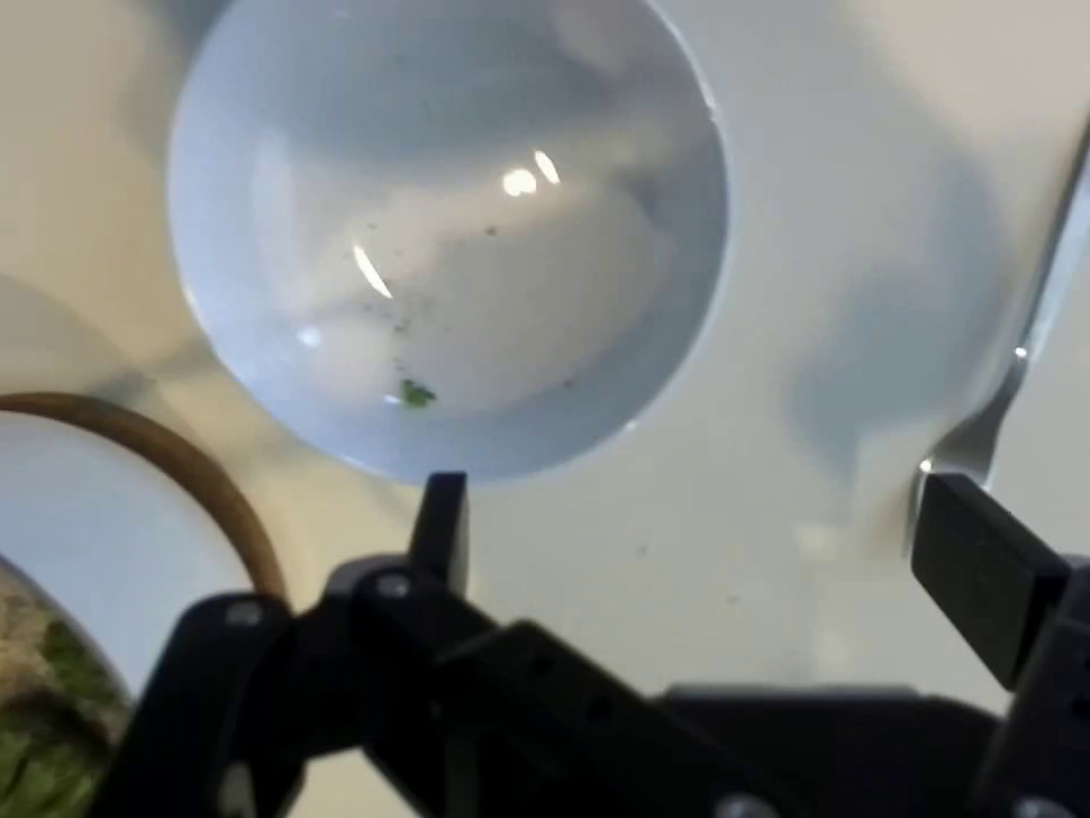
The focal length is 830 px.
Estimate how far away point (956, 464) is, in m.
0.330
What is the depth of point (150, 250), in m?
0.321
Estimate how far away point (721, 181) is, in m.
0.270
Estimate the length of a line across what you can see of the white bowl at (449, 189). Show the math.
Actual span ≈ 18.0 cm
Opposite edges: (174, 240), (724, 240)
Apparent span = 724 - 174 = 550 px
